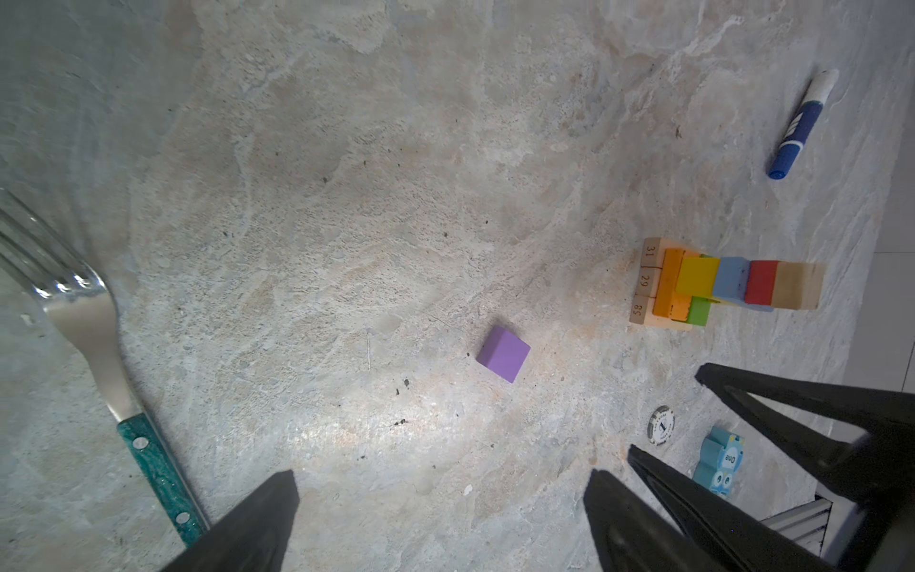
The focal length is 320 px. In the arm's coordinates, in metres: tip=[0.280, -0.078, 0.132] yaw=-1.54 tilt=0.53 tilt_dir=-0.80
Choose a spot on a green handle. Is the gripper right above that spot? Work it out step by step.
Green handle: pixel (138, 432)
Spot straight below the gripper: (360, 366)
Offset right in the image ≈ -0.110 m
Offset up in the image ≈ -0.015 m
Image right, in the arm's axes = (cos(yaw), sin(yaw)) = (cos(-1.54), sin(-1.54)) = (0.031, -1.000)
Image up, in the arm's axes = (-sin(yaw), cos(yaw)) = (1.000, 0.031)
Move = offset right * image right + offset up * image up = -0.110 * (0.031, -1.000) + (-0.015) * (1.000, 0.031) = (-0.018, 0.110) m
Target = tip + move = (0.280, -0.078) + (-0.018, 0.110) = (0.262, 0.032) m
Distance to move = sqrt((-0.018)^2 + 0.110^2) = 0.111 m
Lined up (within 0.02 m)? 0.111 >= 0.02, so no
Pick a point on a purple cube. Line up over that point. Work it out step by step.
Purple cube: pixel (503, 354)
Spot straight below the gripper: (360, 366)
Offset right in the image ≈ 0.100 m
Offset up in the image ≈ 0.001 m
Image right, in the arm's axes = (cos(yaw), sin(yaw)) = (cos(-1.54), sin(-1.54)) = (0.031, -1.000)
Image up, in the arm's axes = (-sin(yaw), cos(yaw)) = (1.000, 0.031)
Move = offset right * image right + offset up * image up = 0.100 * (0.031, -1.000) + 0.001 * (1.000, 0.031) = (0.004, -0.100) m
Target = tip + move = (0.280, -0.078) + (0.004, -0.100) = (0.284, -0.178) m
Distance to move = sqrt(0.004^2 + (-0.100)^2) = 0.100 m
Lined up already (within 0.02 m)? 0.100 >= 0.02, so no
